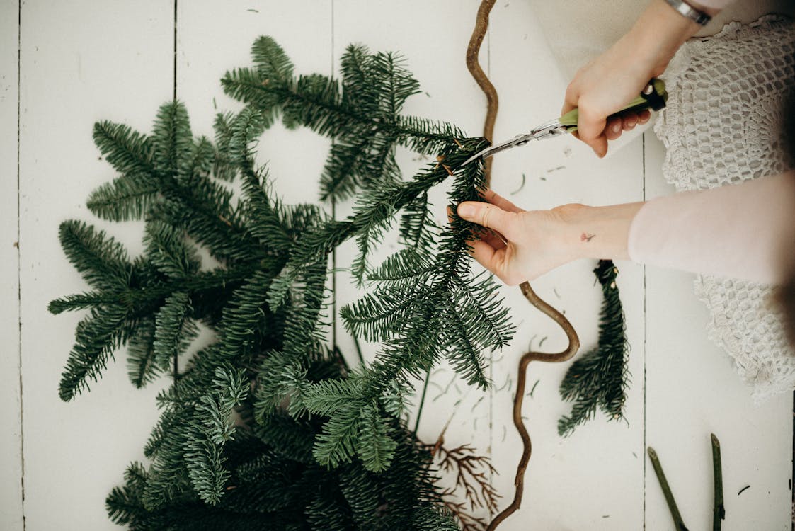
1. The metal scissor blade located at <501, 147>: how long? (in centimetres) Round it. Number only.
7
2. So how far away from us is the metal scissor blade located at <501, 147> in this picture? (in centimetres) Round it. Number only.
49
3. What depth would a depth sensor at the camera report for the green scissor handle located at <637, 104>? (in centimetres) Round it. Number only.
50
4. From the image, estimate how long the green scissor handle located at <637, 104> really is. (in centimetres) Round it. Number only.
9
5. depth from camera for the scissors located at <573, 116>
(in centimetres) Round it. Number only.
51
